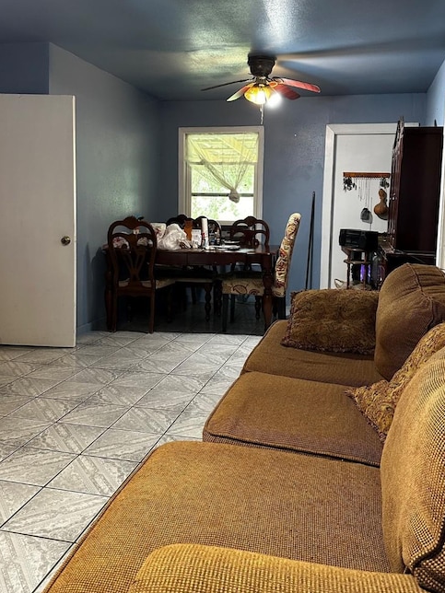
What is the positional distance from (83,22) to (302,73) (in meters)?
2.23

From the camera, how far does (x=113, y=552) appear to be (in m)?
1.10

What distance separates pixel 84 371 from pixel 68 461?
4.50ft

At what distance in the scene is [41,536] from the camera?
1.94 meters

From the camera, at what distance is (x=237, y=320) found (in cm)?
557

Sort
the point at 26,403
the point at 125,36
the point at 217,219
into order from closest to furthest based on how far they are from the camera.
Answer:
the point at 26,403, the point at 125,36, the point at 217,219

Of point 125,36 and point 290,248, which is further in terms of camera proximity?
point 290,248

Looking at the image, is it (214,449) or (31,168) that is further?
(31,168)

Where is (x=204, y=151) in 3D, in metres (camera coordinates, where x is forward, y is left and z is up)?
(6.55, 0.22, 1.85)

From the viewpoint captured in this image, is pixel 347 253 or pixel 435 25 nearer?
pixel 435 25

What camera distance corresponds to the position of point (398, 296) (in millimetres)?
2113

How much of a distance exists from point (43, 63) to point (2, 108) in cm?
50

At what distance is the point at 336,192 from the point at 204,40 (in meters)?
2.74

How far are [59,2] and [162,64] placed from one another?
5.28 ft

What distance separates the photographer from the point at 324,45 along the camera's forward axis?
13.0 ft

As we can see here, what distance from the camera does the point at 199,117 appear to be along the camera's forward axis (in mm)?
6415

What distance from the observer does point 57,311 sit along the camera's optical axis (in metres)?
4.36

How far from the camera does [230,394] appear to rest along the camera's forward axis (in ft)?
6.52

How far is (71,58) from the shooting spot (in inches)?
174

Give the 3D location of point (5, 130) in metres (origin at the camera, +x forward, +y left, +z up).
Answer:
(4.13, 1.73, 1.33)

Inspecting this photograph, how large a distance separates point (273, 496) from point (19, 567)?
3.27 ft

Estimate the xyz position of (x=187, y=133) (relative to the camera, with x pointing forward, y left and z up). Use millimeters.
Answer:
(6494, 442, 2066)

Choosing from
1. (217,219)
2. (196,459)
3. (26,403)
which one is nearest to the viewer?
(196,459)
